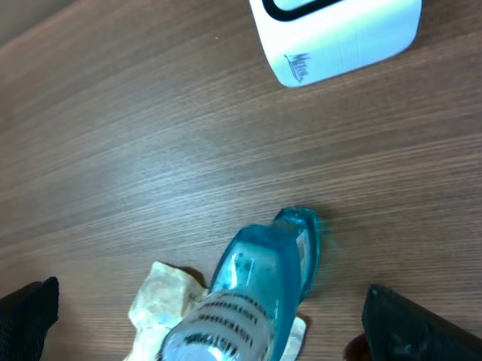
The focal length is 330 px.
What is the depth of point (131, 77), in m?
0.33
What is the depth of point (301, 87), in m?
0.26
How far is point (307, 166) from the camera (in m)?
0.26
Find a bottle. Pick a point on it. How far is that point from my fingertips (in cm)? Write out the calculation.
Where the fingertips would meet: at (205, 299), depth ≈ 9.5 cm
Bottle: at (235, 327), depth ≈ 10.6 cm
Forward = object depth − fingertip depth = 10.6 − 9.5 = 1.1 cm
Right of the fingertips ≈ 1.0 cm
Down from the fingertips ≈ 1.3 cm
Total distance = √(forward² + right² + down²) = √(1.1² + 1.0² + 1.3²) = 2.0 cm
